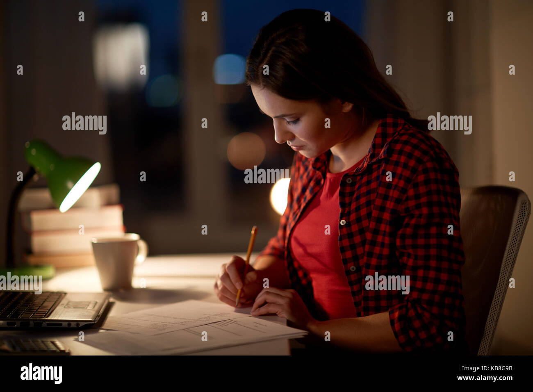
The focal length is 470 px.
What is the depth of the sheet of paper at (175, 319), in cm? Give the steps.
Edge pixels: (106, 330), (230, 306)
Real span ≈ 24.8 cm
Span in pixels = √((230 − 106)² + (330 − 306)²) = 126 px
Distance = focal length × real span ÷ span in pixels = 470 × 24.8 ÷ 126 = 92.5 cm
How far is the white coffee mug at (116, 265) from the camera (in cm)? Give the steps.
Edge pixels: (124, 233), (124, 289)
Real span ≈ 14.4 cm
Span in pixels = 289 − 233 = 56 px
Distance = focal length × real span ÷ span in pixels = 470 × 14.4 ÷ 56 = 120.9 cm
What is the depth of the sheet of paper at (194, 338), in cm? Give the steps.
Edge pixels: (99, 349), (299, 330)
Real span ≈ 33.4 cm
Span in pixels = √((299 − 99)² + (349 − 330)²) = 201 px
Distance = focal length × real span ÷ span in pixels = 470 × 33.4 ÷ 201 = 78.1 cm
